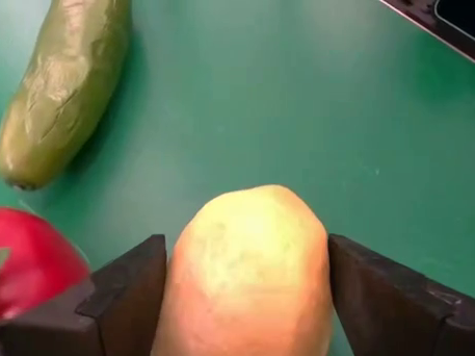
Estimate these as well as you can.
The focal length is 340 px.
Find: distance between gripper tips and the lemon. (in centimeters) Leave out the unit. 2.2
